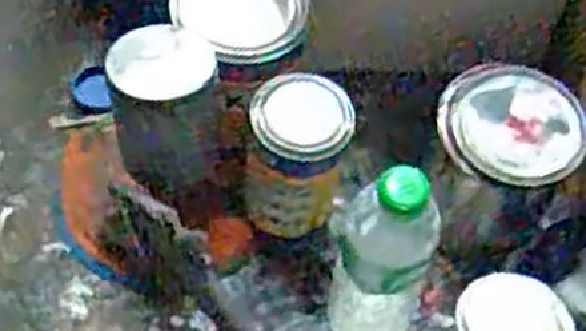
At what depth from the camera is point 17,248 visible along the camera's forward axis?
0.839m

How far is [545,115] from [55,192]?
39.4cm

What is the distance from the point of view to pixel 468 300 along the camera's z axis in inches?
26.43

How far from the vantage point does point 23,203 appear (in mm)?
857

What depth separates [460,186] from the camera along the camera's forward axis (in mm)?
763

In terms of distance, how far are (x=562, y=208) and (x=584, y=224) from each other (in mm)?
22

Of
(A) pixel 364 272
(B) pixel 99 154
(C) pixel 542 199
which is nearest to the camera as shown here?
(A) pixel 364 272

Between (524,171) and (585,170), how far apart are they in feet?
0.141

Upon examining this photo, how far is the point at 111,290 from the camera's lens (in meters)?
0.819

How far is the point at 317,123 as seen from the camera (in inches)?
30.36

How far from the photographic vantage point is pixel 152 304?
2.672ft

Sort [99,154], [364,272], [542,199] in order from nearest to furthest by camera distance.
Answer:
[364,272] → [542,199] → [99,154]

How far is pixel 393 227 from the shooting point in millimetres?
651

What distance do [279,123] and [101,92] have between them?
21.0cm

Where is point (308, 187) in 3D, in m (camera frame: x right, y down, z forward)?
(0.012, 0.017, 0.811)

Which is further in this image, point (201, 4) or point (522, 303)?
point (201, 4)

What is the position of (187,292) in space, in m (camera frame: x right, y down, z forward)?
(-0.082, 0.099, 0.817)

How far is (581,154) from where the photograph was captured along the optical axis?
2.409 ft

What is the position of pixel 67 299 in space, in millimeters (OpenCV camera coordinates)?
(-175, 104, 814)

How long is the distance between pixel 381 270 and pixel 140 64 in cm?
22.8

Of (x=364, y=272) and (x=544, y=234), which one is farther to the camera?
(x=544, y=234)

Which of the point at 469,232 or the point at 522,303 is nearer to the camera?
the point at 522,303

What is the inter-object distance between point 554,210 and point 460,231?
0.071 meters
